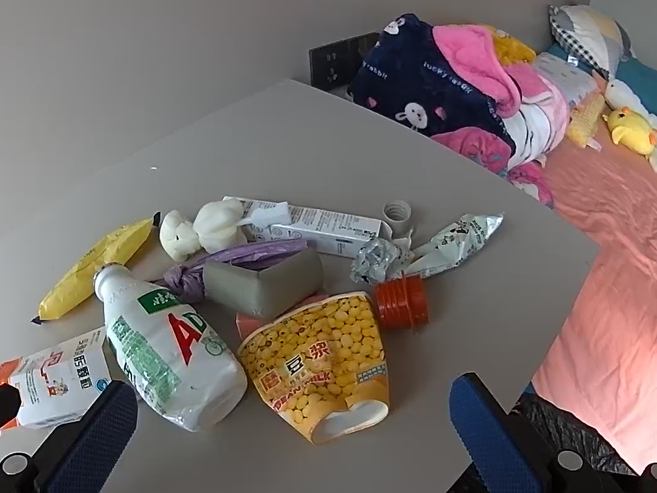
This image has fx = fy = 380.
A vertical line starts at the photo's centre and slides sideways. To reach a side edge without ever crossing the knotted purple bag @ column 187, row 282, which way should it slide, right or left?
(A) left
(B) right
B
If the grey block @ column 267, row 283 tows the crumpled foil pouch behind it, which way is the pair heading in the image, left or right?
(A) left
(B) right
A
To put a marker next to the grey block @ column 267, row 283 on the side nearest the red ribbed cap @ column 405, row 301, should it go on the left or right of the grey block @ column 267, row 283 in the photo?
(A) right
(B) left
A
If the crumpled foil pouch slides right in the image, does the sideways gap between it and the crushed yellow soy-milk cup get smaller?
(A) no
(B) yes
A
